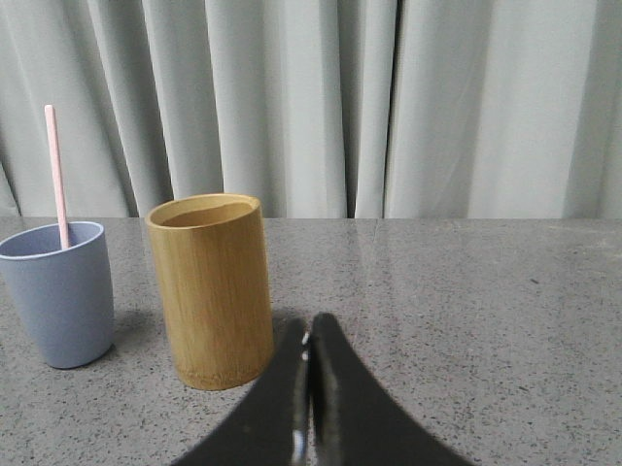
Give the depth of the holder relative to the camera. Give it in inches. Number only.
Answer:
12.7
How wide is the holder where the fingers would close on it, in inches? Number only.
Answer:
3.0
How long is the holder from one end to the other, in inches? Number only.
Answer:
5.8
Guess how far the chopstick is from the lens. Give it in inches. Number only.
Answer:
15.9
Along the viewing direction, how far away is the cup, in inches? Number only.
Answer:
14.0
